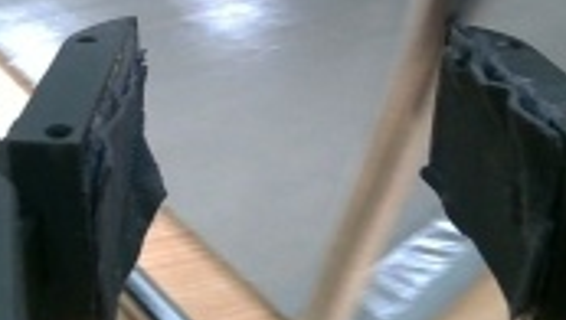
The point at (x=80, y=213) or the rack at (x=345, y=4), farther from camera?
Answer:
the rack at (x=345, y=4)
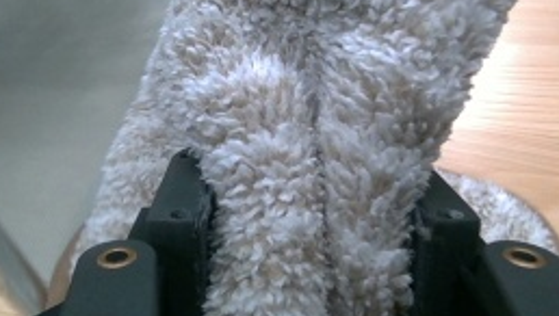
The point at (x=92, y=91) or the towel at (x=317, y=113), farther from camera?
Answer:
the point at (x=92, y=91)
